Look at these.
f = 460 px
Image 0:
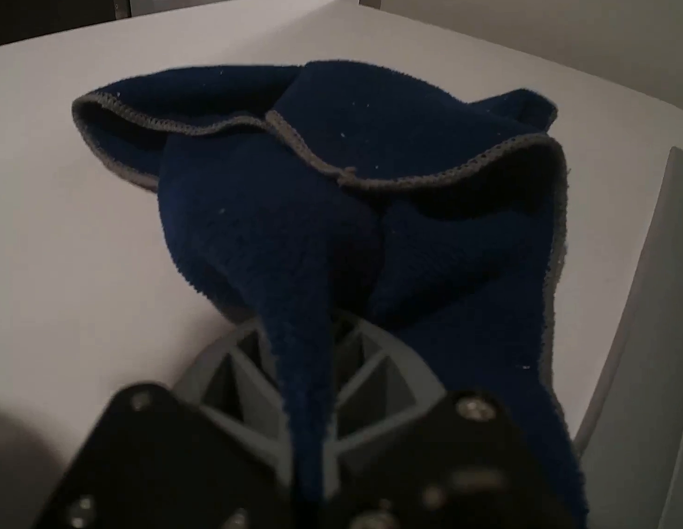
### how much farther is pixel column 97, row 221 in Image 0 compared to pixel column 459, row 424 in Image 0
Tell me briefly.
9.4 centimetres farther.

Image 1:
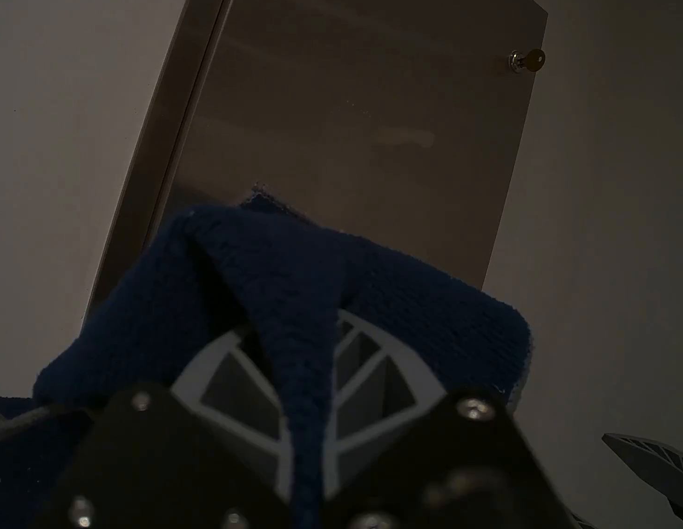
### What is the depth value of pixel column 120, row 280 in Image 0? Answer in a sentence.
It's about 15.1 centimetres away.

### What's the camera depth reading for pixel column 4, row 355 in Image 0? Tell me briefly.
12.4 centimetres or so.

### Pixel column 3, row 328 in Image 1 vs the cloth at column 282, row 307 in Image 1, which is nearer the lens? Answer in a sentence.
The cloth at column 282, row 307 in Image 1 is closer to the camera.

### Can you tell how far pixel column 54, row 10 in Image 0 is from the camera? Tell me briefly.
93.6 centimetres.

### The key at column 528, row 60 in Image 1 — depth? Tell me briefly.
39.2 centimetres.

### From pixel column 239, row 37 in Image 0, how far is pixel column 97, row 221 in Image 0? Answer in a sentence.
I'd say 25.6 centimetres.

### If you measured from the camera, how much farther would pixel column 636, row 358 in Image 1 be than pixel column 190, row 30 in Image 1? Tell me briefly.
Looks like 33.8 centimetres.

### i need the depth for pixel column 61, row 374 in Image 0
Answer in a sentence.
The camera is 12.3 centimetres from pixel column 61, row 374 in Image 0.

